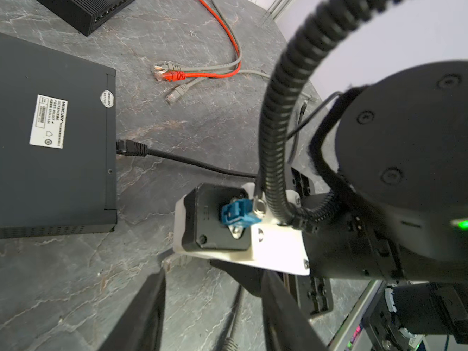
Along the gripper's pointing direction, the small black box seen at (32,183) lies ahead of the fingertips by 8.1cm.
With respect to the fingers, the small black box seen at (32,183) is located on the left.
